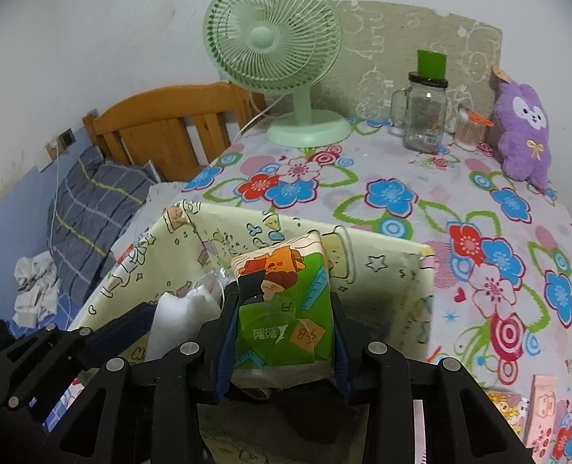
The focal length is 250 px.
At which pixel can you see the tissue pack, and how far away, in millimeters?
(284, 304), 103 millimeters

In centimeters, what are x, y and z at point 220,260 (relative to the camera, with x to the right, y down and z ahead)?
(-6.0, 2.6, 22.3)

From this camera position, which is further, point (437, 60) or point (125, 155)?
point (125, 155)

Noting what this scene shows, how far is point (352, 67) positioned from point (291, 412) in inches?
23.33

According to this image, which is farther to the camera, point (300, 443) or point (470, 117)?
point (470, 117)

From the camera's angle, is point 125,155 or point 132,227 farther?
point 125,155

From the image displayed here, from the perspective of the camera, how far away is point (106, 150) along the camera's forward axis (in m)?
0.941

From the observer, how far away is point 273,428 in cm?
13.5

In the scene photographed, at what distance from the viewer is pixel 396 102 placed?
459 millimetres

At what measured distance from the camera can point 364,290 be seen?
0.554ft

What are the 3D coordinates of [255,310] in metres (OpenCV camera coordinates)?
(-0.013, 0.034, 0.105)

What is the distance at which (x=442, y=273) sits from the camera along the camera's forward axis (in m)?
0.223

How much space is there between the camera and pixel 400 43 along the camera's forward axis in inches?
14.53

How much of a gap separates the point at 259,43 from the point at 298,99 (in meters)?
0.167

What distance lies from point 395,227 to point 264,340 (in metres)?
0.231

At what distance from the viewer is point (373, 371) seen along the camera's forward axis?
0.070m

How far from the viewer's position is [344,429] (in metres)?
0.122

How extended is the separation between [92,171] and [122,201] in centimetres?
34.5
